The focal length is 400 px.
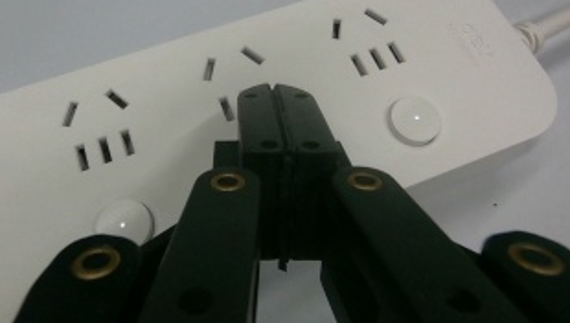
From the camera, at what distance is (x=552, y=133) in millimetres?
157

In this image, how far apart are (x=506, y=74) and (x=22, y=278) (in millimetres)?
145

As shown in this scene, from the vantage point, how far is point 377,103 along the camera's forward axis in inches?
4.64

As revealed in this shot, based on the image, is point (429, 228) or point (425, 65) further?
point (425, 65)

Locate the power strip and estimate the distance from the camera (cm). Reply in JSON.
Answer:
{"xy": [133, 138], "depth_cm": 10.7}

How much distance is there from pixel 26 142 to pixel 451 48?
12.8cm

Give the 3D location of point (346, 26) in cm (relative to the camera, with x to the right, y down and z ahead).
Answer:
(1.9, -4.3, 12.6)

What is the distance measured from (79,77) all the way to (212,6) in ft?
0.238

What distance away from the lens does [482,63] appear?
125mm

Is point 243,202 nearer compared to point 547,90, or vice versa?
point 243,202

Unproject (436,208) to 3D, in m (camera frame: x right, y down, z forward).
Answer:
(0.052, 0.016, 0.144)

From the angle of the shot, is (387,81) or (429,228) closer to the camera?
(429,228)

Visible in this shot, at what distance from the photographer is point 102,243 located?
63 mm

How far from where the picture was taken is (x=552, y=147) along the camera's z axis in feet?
0.510

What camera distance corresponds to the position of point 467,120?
0.119m

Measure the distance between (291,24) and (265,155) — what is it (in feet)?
0.199

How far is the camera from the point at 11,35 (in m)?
0.151

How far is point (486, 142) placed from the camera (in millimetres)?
117
